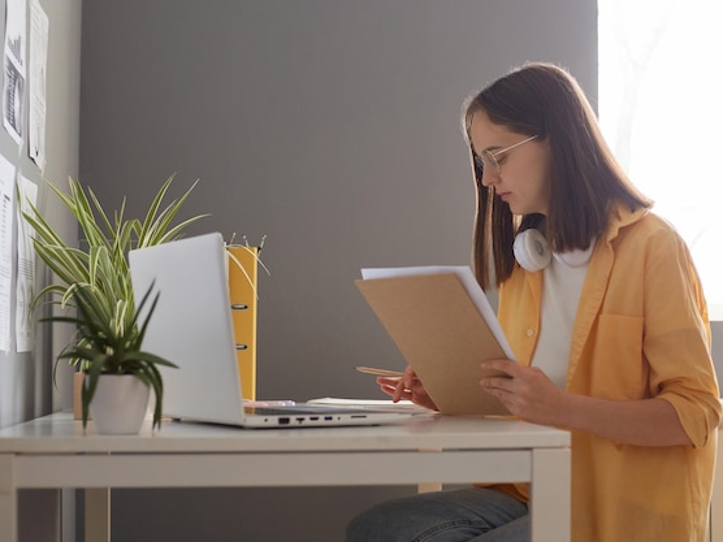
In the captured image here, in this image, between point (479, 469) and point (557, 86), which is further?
point (557, 86)

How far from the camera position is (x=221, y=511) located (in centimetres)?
273

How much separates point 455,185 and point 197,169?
26.4 inches

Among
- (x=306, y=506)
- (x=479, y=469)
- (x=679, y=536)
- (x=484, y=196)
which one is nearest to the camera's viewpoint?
(x=479, y=469)

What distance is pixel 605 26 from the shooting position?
125 inches

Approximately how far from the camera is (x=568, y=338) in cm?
191

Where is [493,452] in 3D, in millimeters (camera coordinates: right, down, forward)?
(163, 225, 1339)

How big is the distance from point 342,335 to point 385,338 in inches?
4.4

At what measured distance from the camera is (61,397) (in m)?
2.35

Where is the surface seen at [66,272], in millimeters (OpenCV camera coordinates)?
(-564, 2, 2082)

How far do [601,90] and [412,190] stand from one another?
2.36 feet

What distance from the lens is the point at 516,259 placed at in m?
2.05

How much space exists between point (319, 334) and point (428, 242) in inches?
14.6

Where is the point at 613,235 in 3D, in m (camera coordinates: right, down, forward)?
(0.43, -0.06, 1.83)

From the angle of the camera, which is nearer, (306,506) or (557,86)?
(557,86)

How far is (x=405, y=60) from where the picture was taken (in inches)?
112

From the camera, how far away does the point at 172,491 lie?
271 cm

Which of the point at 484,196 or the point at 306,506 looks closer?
the point at 484,196

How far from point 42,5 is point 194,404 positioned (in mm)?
1085

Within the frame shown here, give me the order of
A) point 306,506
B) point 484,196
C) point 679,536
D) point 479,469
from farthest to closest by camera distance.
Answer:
point 306,506 → point 484,196 → point 679,536 → point 479,469

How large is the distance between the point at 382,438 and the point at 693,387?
2.05 ft

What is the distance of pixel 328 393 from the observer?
2770 mm

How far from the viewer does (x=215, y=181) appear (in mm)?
2777
